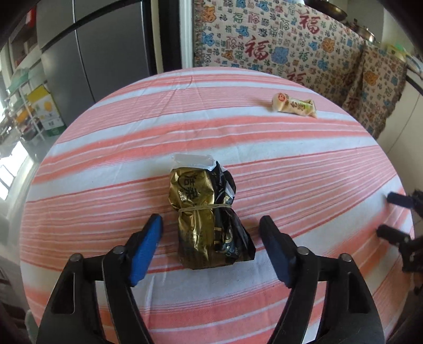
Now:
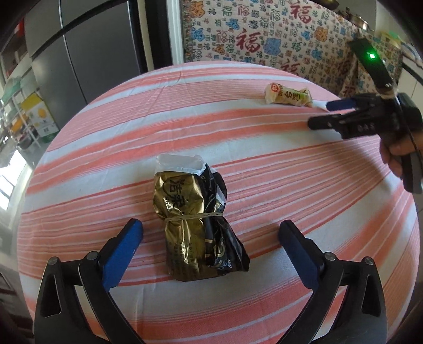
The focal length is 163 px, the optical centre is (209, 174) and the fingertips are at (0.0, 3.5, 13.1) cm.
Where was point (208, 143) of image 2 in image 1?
[219, 145]
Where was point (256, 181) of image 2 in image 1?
[262, 182]
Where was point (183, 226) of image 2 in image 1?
[195, 216]
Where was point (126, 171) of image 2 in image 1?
[141, 166]
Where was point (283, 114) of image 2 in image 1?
[288, 123]
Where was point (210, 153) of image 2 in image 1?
[220, 155]
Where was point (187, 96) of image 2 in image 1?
[198, 100]
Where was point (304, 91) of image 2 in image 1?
[309, 102]
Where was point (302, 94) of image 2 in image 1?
[307, 105]
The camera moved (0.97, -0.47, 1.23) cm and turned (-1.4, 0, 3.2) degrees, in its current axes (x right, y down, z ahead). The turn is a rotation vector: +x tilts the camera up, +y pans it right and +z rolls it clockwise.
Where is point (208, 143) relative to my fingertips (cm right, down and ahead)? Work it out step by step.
Match in image 1: (219, 145)
Lens distortion: small
Corrected for the turn = (219, 145) rotated by (1.4, 0, -3.2) degrees = (217, 140)
Parallax in x = 217 - 208 = 9 px, too small to triangulate
Estimated depth ≈ 16.0 cm
Right of the camera = (x - centre x) × depth / focal length = (208 - 209) × 16.0 / 163 = -0.1 cm
Down from the camera = (y - centre y) × depth / focal length = (143 - 174) × 16.0 / 163 = -3.0 cm
Offset = (right, down, depth) - fingertips = (-0.1, -3.0, 16.0) - (0.0, 3.5, 13.1) = (-0.1, -6.5, 2.9) cm
Would closing now pinch that exact spot? no
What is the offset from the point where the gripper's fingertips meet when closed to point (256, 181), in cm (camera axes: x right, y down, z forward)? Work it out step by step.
Match in image 1: (262, 182)
Lens distortion: small
Corrected for the turn = (262, 182) rotated by (1.4, 0, -3.2) degrees = (262, 175)
Parallax in x = 262 - 256 = 6 px, too small to triangulate
Estimated depth ≈ 13.4 cm
Right of the camera = (x - centre x) × depth / focal length = (256 - 209) × 13.4 / 163 = 3.9 cm
Down from the camera = (y - centre y) × depth / focal length = (181 - 174) × 13.4 / 163 = 0.6 cm
Offset = (right, down, depth) - fingertips = (3.9, 0.6, 13.4) - (0.0, 3.5, 13.1) = (3.9, -2.9, 0.3) cm
Would closing now pinch that exact spot? no
